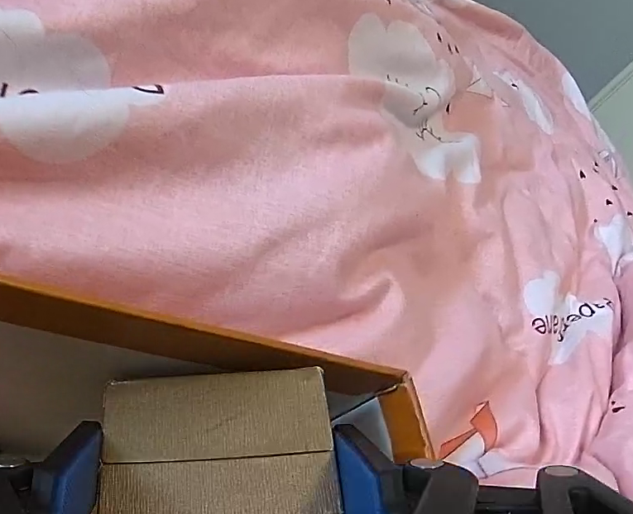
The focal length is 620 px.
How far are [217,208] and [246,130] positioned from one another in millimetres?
46

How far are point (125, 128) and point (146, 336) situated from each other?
0.144 metres

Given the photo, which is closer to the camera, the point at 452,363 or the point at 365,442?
the point at 365,442

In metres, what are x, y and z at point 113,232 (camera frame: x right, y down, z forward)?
(-0.084, -0.011, 0.247)

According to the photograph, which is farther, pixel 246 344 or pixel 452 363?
pixel 452 363

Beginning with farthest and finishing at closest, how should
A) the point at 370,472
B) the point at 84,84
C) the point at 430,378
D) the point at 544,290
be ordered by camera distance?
1. the point at 544,290
2. the point at 430,378
3. the point at 84,84
4. the point at 370,472

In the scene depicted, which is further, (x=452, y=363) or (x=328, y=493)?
(x=452, y=363)

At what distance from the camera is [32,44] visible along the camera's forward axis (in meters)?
0.250

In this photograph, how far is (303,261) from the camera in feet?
0.974

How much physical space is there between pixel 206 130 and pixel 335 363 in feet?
0.519

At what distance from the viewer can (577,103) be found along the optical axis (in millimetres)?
1166

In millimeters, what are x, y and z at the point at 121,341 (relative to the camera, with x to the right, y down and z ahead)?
(-45, 20, 139)

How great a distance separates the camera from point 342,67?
16.20 inches

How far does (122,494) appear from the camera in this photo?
4.90 inches

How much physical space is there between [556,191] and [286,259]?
55.6 cm

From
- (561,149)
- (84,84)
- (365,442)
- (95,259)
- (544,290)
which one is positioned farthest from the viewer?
(561,149)

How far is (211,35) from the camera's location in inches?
12.69

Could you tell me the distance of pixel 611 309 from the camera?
58.6 cm

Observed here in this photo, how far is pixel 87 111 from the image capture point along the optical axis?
0.799ft

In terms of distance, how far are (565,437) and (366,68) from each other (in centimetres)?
30.8

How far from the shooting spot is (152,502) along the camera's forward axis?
4.89 inches

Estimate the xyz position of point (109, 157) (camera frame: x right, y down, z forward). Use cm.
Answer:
(-8.7, -4.3, 25.1)

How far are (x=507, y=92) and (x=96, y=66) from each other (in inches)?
30.38
